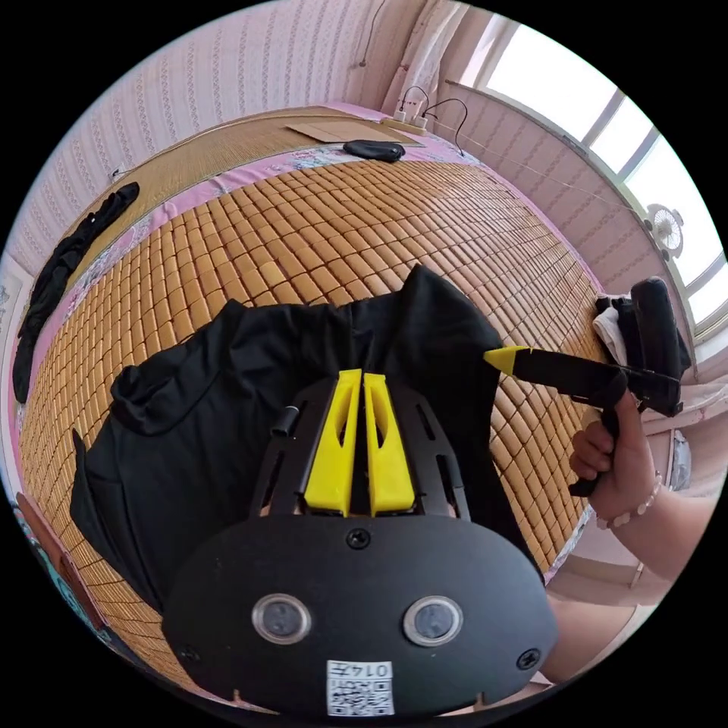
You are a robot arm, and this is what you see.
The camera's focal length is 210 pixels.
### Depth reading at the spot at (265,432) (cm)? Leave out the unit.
17.4

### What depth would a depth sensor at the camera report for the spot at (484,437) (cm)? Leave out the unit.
21.0

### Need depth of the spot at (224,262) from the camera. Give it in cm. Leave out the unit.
22.5

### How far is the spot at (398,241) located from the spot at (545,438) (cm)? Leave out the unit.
35.9

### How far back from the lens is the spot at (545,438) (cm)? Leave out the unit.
23.3

